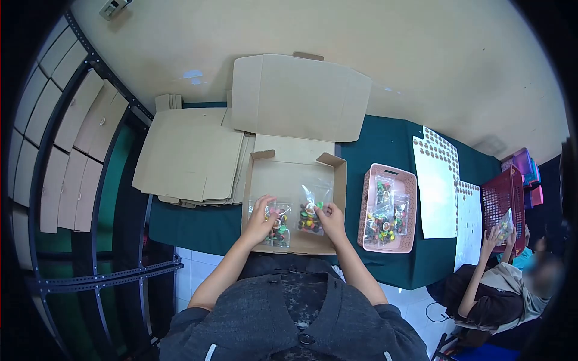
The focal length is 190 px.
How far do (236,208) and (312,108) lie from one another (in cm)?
44.5

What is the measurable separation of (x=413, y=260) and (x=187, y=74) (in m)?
1.197

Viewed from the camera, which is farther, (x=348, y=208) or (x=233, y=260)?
(x=348, y=208)

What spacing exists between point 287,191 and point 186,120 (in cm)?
51.6

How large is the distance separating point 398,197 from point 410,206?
0.216 ft

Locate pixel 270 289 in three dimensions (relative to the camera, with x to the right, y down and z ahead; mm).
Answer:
(-36, 176, 268)

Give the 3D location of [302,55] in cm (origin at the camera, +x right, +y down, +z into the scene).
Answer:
(3.5, -42.1, 50.1)

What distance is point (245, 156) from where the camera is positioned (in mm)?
661

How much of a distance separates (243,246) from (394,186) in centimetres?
62.9

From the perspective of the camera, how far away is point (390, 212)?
643mm

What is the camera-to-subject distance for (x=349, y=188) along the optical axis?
2.302ft

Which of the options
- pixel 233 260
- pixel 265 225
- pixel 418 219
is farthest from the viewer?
pixel 418 219

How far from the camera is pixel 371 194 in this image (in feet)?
2.221

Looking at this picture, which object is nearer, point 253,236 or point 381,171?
point 253,236

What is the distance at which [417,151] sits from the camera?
0.721 m

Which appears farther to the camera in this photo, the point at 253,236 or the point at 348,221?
the point at 348,221

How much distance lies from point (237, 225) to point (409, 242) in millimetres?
657

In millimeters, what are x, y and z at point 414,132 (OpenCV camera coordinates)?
(616, -257, 756)

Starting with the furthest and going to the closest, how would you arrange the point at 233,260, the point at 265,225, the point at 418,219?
1. the point at 418,219
2. the point at 265,225
3. the point at 233,260

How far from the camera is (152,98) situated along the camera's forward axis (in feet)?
2.067

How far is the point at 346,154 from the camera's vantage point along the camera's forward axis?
2.404ft

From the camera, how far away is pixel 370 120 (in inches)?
31.33

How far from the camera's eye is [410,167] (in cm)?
70.3
